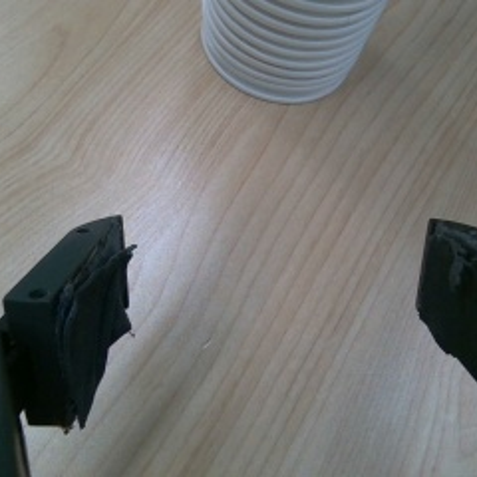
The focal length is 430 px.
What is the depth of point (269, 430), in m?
0.14
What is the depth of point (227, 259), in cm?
16.0
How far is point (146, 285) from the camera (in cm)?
15.2
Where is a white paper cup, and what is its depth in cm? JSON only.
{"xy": [285, 44], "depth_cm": 16.1}
